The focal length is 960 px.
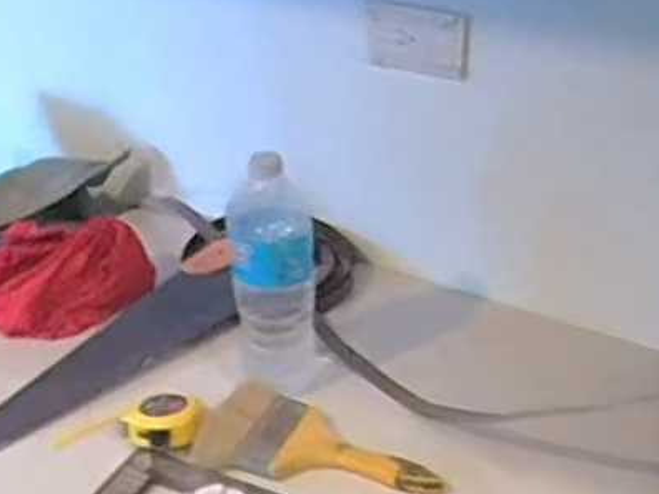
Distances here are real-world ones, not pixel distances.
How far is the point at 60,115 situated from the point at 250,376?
26.28 inches

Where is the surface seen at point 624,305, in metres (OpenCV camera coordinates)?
(0.385, 0.076, 1.254)

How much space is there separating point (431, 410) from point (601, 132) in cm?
37.0

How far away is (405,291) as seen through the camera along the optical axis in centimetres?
117.7

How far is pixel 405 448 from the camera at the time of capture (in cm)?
89.3

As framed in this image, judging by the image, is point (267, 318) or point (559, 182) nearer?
point (267, 318)

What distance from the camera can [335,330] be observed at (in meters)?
1.078

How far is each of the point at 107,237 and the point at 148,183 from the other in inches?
11.03

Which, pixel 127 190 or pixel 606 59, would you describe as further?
pixel 127 190

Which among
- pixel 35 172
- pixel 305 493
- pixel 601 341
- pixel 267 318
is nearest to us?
pixel 305 493

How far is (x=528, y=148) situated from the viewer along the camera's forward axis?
114.9 cm

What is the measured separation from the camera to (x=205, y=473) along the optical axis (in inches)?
34.26

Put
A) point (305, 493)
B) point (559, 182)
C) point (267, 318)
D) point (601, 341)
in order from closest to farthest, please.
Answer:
point (305, 493)
point (267, 318)
point (601, 341)
point (559, 182)

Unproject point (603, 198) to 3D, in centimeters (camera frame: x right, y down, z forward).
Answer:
(32.8, -5.8, 115.2)

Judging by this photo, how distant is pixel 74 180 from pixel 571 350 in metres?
0.696

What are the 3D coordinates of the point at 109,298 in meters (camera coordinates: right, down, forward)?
(-0.253, 0.059, 1.100)

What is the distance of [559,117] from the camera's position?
3.544ft

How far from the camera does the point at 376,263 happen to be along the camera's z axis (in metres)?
1.208

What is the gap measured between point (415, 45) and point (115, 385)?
1.599 feet

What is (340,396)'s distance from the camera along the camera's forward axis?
970 millimetres

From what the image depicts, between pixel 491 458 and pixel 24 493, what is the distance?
42.6cm

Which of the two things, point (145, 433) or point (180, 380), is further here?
point (180, 380)

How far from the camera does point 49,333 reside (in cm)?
107.1
